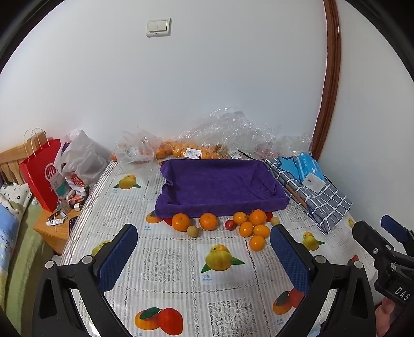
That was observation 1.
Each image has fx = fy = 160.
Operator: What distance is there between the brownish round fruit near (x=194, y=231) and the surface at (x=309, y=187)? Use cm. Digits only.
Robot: 42.6
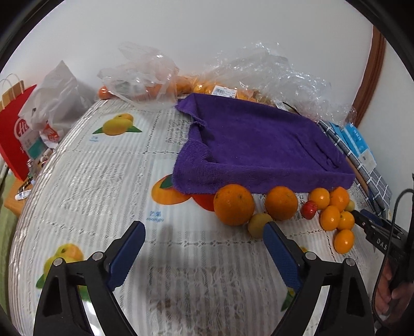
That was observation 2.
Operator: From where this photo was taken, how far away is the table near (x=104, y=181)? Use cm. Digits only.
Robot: 16.4
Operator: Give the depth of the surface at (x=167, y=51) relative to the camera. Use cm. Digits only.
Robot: 33.4
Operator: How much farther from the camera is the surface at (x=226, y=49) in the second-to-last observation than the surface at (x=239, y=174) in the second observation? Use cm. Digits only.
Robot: 28.9
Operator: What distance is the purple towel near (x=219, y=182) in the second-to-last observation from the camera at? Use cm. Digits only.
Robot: 49.2
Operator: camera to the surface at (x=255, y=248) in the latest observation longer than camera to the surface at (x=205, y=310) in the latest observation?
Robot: yes
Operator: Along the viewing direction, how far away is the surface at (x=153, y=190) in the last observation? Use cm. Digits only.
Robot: 17.0
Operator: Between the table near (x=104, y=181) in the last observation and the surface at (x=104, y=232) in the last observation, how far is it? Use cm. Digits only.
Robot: 6.6
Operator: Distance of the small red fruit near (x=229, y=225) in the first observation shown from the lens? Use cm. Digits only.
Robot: 34.6
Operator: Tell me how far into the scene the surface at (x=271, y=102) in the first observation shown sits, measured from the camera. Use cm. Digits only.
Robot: 59.0
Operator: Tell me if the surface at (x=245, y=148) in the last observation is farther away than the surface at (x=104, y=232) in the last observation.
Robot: yes
